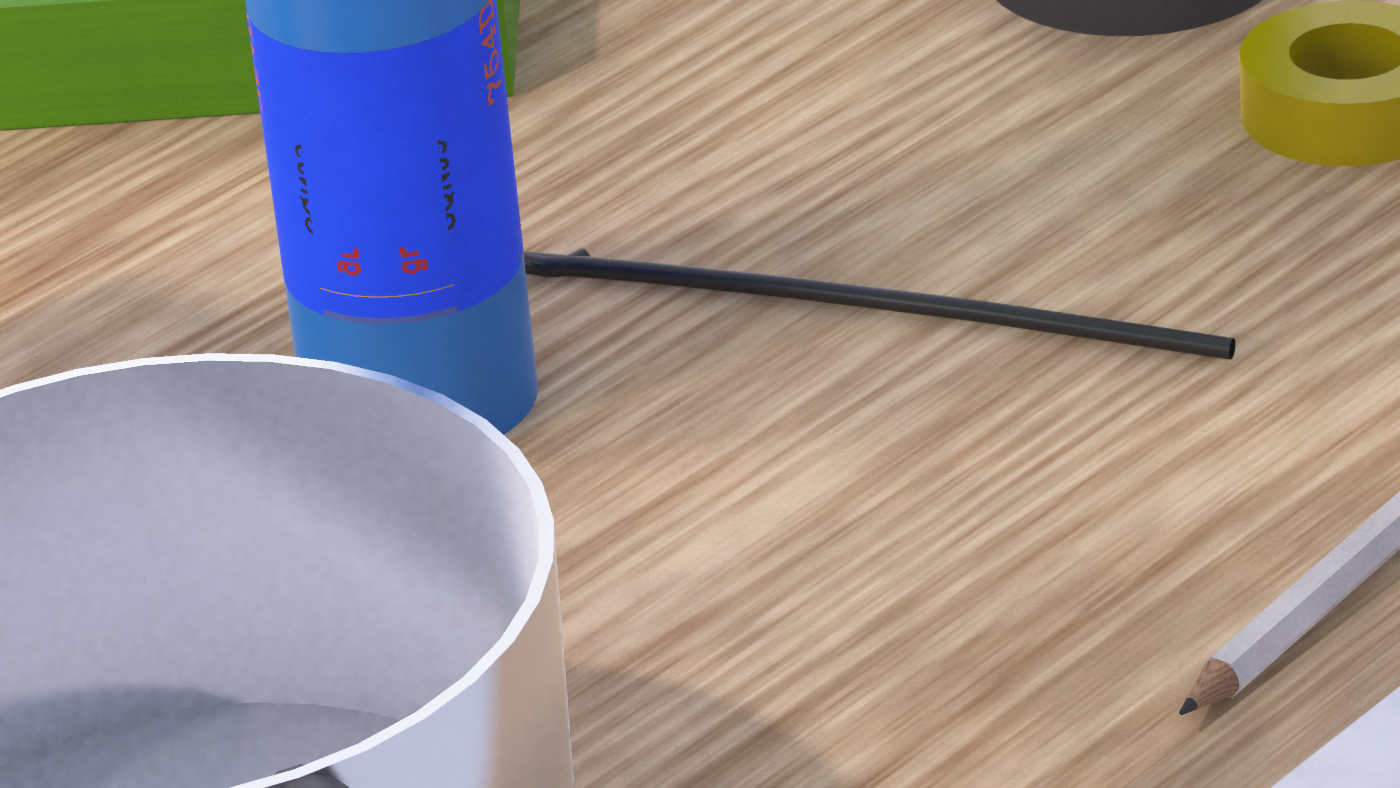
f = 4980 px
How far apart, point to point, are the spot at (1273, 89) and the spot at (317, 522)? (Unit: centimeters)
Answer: around 33.5 cm
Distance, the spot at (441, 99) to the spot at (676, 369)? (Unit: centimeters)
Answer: around 11.4 cm
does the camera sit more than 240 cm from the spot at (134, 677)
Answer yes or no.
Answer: no
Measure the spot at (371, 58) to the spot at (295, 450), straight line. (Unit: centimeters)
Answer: around 11.5 cm
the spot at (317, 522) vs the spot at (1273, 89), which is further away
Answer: the spot at (1273, 89)
